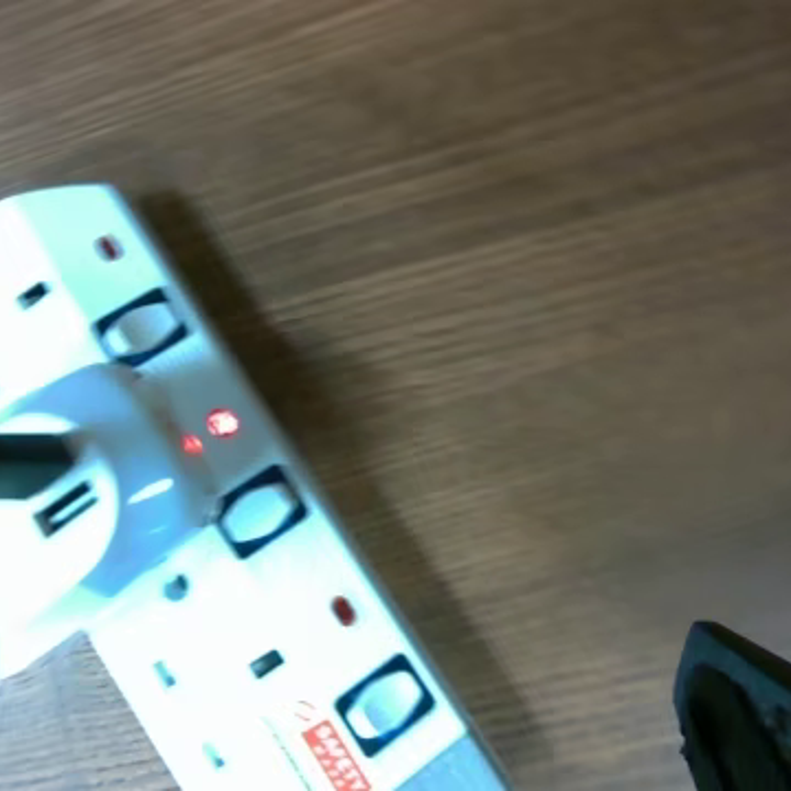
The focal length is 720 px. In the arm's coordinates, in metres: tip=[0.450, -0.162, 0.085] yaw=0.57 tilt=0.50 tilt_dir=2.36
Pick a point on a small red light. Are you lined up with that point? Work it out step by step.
Small red light: at (223, 425)
Going straight down, the gripper lands at: (378, 546)
Error right in the image ≈ -0.037 m
Error up in the image ≈ 0.031 m
Image right, in the arm's axes = (cos(yaw), sin(yaw)) = (cos(0.57), sin(0.57)) = (0.842, 0.540)
Image up, in the arm's axes = (-sin(yaw), cos(yaw)) = (-0.540, 0.842)
Move = error right × image right + error up × image up = -0.037 × (0.842, 0.540) + 0.031 × (-0.540, 0.842) = (-0.048, 0.006) m
New position = tip + move = (0.450, -0.162) + (-0.048, 0.006) = (0.402, -0.156) m
Distance to move = √((-0.048)² + 0.006²) = 0.048 m
Lined up (within 0.02 m)? 0.048 ≥ 0.02, so no
